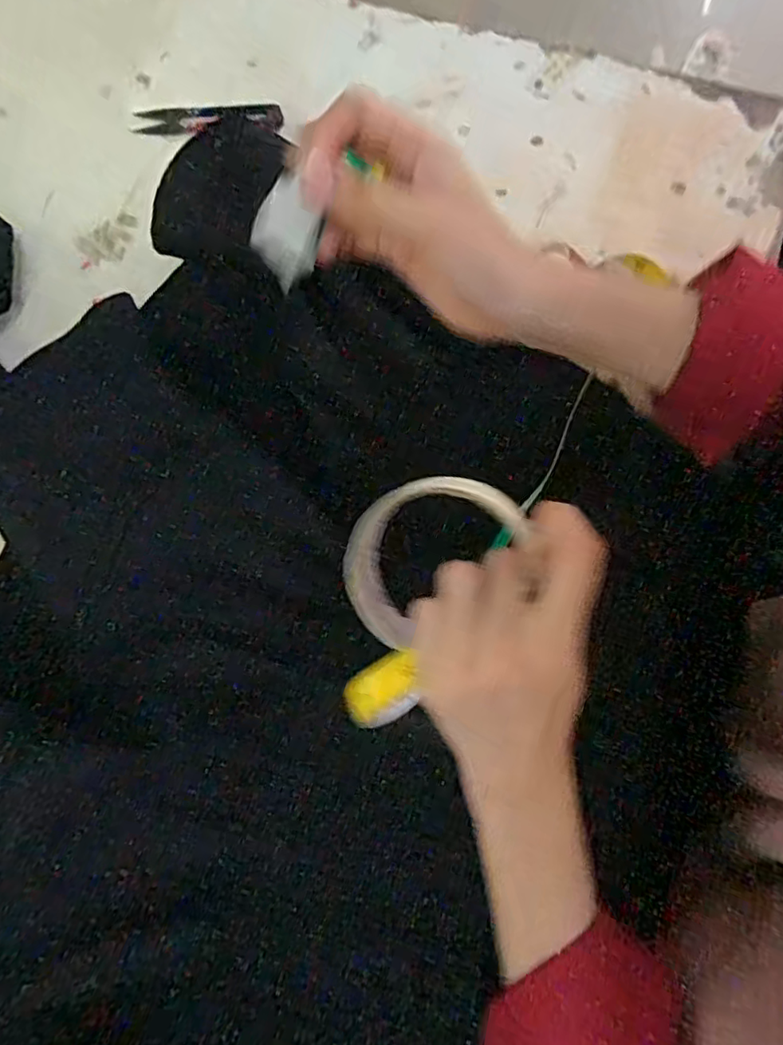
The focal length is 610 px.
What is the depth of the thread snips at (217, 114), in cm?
48.2
